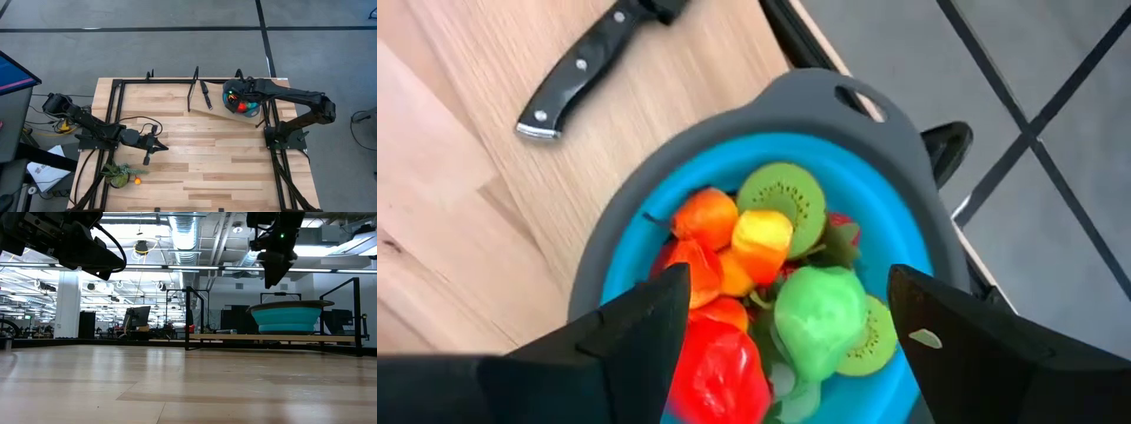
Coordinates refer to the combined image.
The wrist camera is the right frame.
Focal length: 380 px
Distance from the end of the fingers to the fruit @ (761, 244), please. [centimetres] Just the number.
6.6

